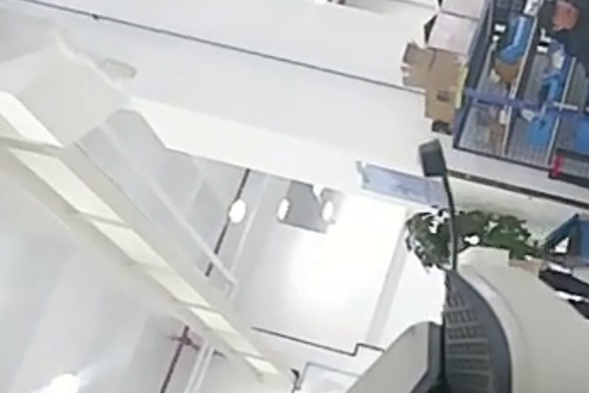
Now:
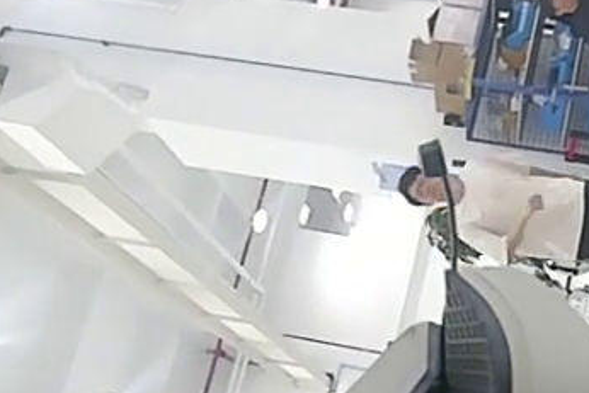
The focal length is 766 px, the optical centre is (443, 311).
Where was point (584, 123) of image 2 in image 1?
[571, 142]
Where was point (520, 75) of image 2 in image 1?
[511, 89]
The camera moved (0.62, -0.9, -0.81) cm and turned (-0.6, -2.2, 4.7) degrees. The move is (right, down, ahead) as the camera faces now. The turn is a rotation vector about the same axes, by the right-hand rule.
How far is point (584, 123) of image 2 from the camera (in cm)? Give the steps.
In image 1: (571, 142)
Lens distortion: small
Without the rotation = (571, 142) rotated by (0.6, 2.2, -4.7) degrees = (587, 121)
Shift in x = 587 - 584 = 3 px, too small to triangulate
Estimated depth: about 482.6 cm
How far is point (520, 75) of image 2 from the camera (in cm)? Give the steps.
In image 1: (511, 89)
Lens distortion: small
Without the rotation = (511, 89) rotated by (0.6, 2.2, -4.7) degrees = (522, 73)
Shift in x = 522 - 520 = 2 px, too small to triangulate
Estimated depth: about 473.9 cm
